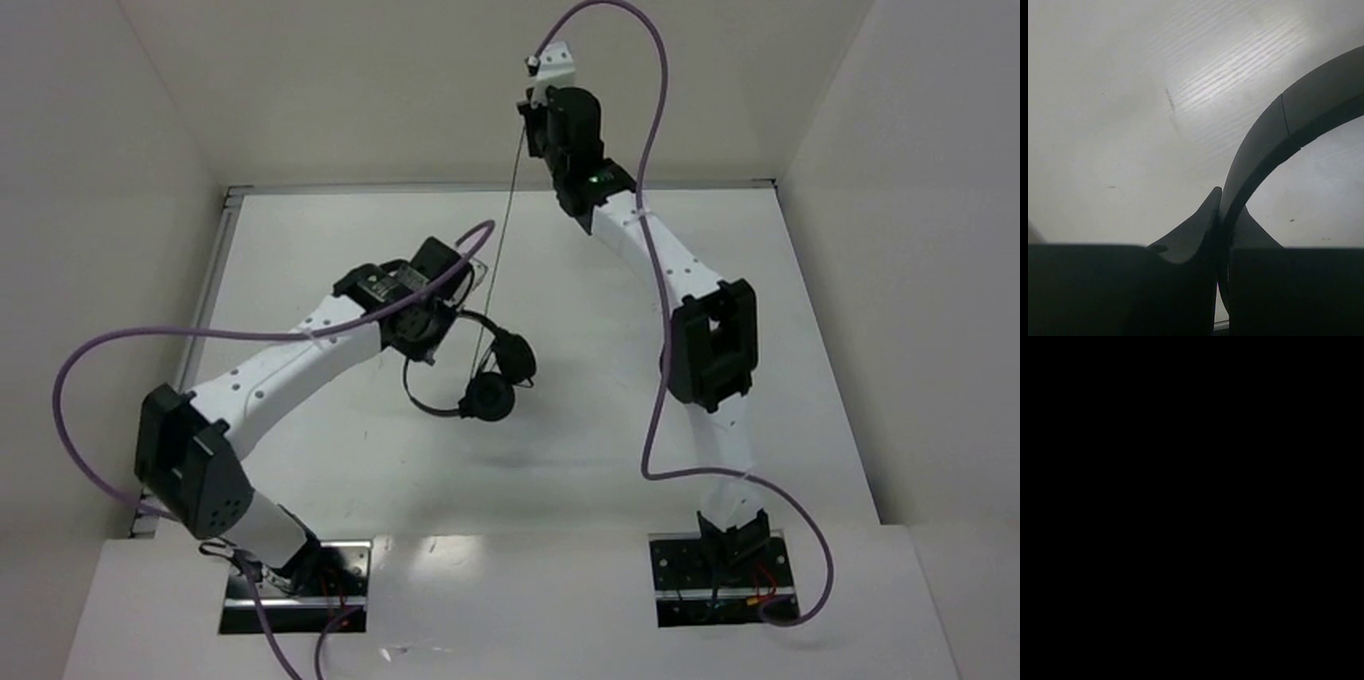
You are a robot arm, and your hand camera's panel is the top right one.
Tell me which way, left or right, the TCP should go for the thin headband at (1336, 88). Right, I think.
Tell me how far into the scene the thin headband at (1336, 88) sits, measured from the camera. The thin headband at (1336, 88) sits about 7.0 cm away.
